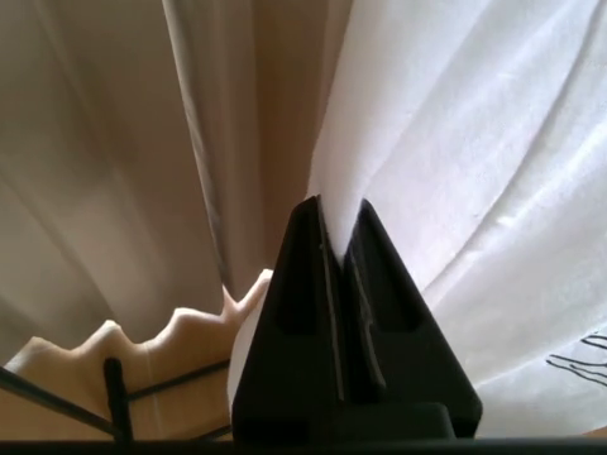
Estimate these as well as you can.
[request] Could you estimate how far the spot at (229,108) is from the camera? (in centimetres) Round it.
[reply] approx. 62 cm
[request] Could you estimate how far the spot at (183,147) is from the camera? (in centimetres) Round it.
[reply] approx. 64 cm
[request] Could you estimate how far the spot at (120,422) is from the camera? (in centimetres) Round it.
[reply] approx. 101 cm
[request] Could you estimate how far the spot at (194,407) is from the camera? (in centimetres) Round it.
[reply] approx. 105 cm
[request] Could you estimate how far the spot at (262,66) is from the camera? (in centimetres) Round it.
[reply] approx. 61 cm
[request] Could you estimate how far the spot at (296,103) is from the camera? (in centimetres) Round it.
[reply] approx. 67 cm
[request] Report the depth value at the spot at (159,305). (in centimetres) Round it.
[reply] approx. 103 cm
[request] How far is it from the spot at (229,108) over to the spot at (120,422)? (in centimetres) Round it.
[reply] approx. 84 cm
